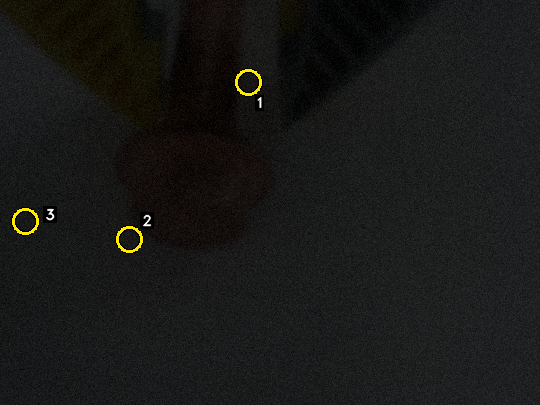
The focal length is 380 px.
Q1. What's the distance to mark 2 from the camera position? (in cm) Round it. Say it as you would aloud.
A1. Thirteen centimetres

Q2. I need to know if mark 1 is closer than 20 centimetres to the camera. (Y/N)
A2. Y

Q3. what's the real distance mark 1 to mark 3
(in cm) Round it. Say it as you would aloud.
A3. Nine centimetres

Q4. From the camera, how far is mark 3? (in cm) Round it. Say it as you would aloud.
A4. Thirteen centimetres

